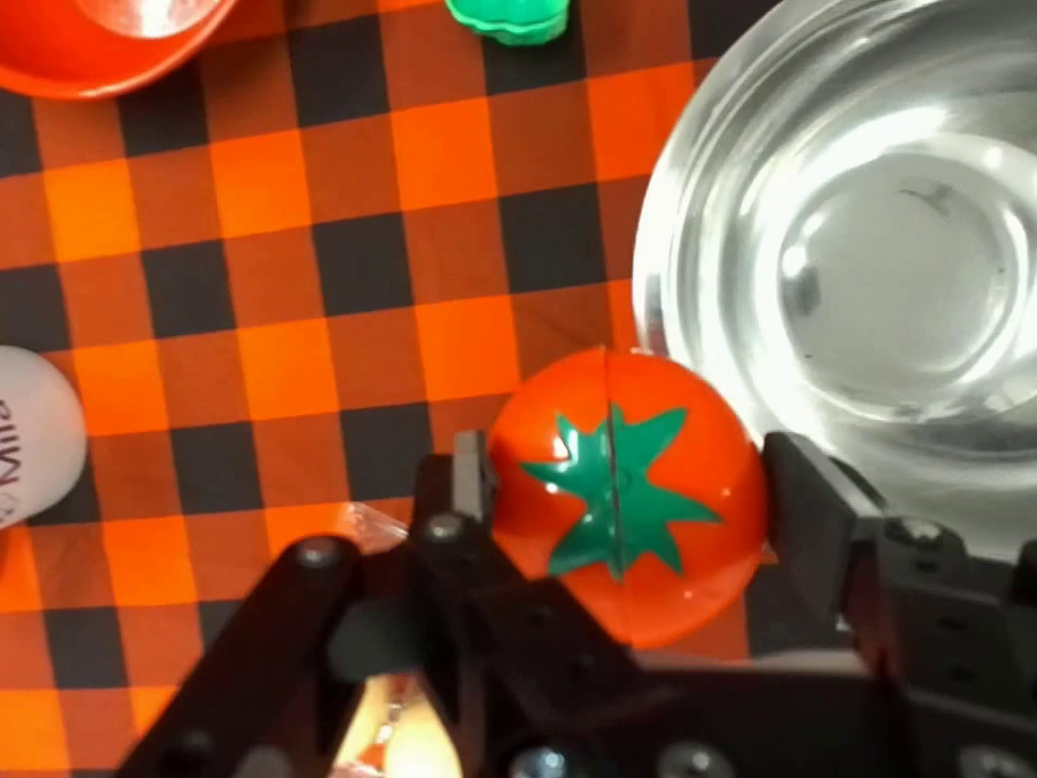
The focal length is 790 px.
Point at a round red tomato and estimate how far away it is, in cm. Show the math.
Position in the image: (632, 504)
Edge pixels: (506, 402), (752, 573)
Size in pixels = √((752 − 506)² + (573 − 402)²) = 300 px
Physical size ≈ 5.9 cm
Depth = focal length × physical size / size in pixels = 790 × 5.9 / 300 = 15.5 cm
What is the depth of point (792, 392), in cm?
29.9
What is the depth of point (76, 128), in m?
0.350
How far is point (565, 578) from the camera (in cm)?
15.2
